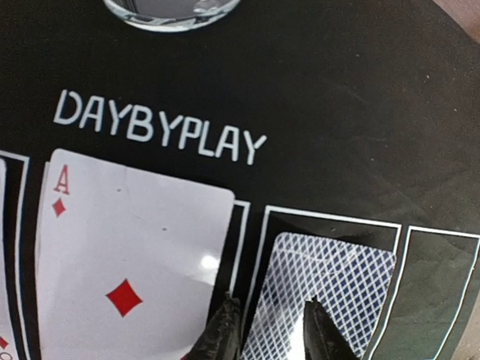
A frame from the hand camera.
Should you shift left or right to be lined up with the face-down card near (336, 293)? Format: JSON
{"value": "right"}
